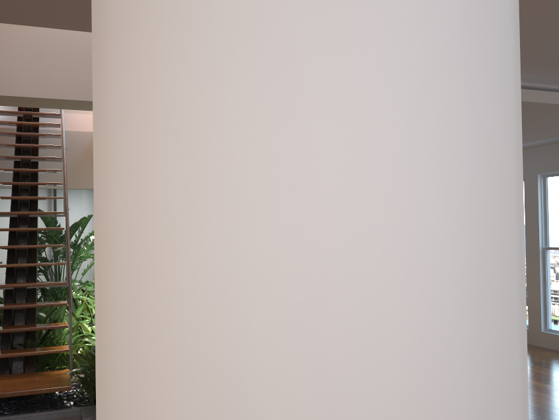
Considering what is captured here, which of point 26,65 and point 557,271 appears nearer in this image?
point 26,65

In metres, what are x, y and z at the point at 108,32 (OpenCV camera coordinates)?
(-0.11, -0.12, 0.39)

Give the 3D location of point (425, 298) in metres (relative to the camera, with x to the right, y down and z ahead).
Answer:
(0.08, 0.05, 0.33)

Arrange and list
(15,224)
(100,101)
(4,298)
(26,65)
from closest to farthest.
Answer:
(100,101) → (26,65) → (4,298) → (15,224)

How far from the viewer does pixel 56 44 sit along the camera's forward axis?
4230 mm

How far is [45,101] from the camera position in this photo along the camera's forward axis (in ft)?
14.0

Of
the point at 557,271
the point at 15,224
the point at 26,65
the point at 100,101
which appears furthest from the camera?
the point at 557,271

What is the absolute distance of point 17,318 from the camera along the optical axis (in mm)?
5057

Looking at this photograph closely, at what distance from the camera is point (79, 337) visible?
5601 mm

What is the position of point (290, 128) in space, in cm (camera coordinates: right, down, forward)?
(1, -4, 32)

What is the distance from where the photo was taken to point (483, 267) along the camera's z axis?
35cm

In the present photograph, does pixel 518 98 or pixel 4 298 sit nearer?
pixel 518 98

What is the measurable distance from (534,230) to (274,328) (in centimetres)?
849

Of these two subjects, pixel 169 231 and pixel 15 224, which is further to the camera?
pixel 15 224

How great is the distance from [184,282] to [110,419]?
0.40ft

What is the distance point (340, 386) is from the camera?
31cm

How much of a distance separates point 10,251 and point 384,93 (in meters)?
5.90

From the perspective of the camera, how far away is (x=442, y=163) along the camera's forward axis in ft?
1.09

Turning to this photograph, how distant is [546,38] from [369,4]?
3.62m

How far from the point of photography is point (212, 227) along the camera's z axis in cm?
33

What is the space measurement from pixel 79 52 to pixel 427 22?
14.3 feet

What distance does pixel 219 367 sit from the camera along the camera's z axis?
323 mm

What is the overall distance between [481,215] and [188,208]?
17 centimetres
